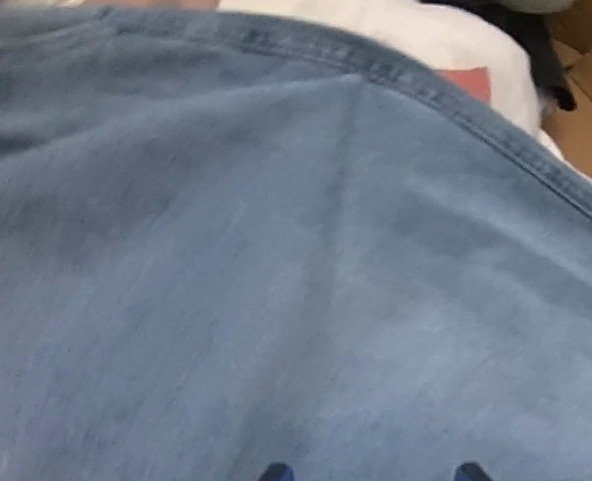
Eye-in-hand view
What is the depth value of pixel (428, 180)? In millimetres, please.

262

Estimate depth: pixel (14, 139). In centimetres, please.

23.2

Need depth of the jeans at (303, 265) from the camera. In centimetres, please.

22.7

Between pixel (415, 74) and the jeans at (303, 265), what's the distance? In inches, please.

4.8

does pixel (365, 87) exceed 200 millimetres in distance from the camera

Yep.

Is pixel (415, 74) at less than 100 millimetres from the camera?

Nope.

